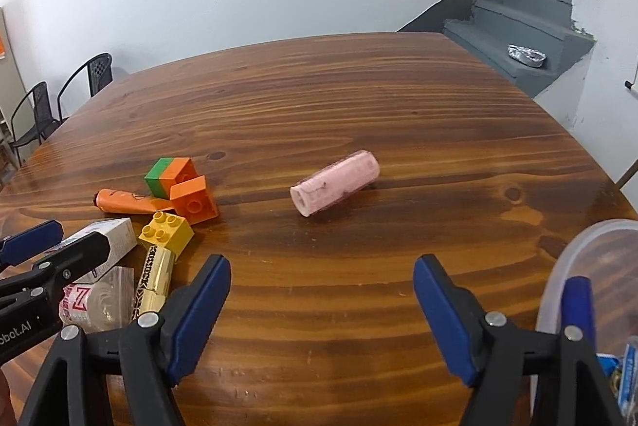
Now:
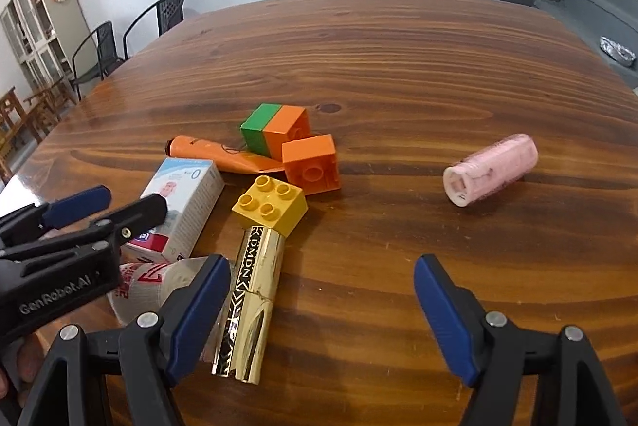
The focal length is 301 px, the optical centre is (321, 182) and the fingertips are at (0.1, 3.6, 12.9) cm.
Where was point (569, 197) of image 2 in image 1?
[422, 194]
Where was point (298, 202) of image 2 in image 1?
[182, 227]
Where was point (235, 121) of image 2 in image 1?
[144, 174]
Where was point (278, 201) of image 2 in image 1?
[168, 228]
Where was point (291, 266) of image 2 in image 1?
[180, 275]
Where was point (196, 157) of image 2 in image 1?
[114, 205]
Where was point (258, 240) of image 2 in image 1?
[153, 255]
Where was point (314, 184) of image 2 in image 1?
[196, 215]
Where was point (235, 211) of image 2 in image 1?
[140, 239]
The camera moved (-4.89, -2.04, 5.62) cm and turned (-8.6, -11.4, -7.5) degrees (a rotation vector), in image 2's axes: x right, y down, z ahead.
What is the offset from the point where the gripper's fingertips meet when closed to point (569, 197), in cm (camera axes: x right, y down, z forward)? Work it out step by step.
Match in image 1: (422, 194)
Lens distortion: too large to triangulate
Depth ~ 15.6 cm
Right of the camera ~ 17.2 cm
Down from the camera ~ 1.1 cm
Offset = (right, down, depth) - fingertips = (17.2, 1.1, 15.6) - (0.1, 3.6, 12.9) = (17.1, -2.5, 2.7) cm
Between the fingers? no
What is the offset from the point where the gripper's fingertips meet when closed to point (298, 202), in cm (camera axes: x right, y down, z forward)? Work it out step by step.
Match in image 1: (182, 227)
Lens distortion: too large to triangulate
Depth ~ 16.9 cm
Right of the camera = (x - centre x) * depth / focal length = (298 - 321) * 16.9 / 301 = -1.3 cm
Down from the camera = (y - centre y) * depth / focal length = (202 - 182) * 16.9 / 301 = 1.1 cm
Offset = (right, down, depth) - fingertips = (-1.3, 1.1, 16.9) - (0.1, 3.6, 12.9) = (-1.4, -2.5, 4.0) cm
Between the fingers? no
